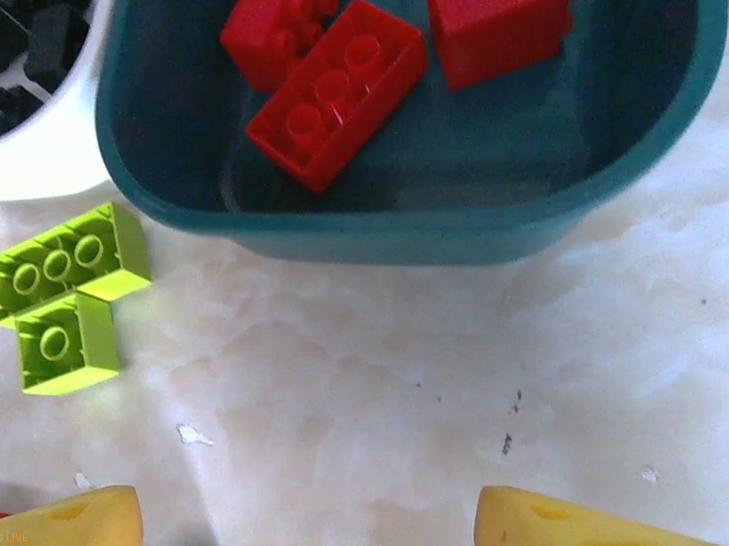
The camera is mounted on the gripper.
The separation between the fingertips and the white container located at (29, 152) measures 0.155m.
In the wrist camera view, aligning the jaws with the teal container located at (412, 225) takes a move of 0.024m right and 0.039m up.
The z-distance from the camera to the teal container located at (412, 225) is 0.121m.
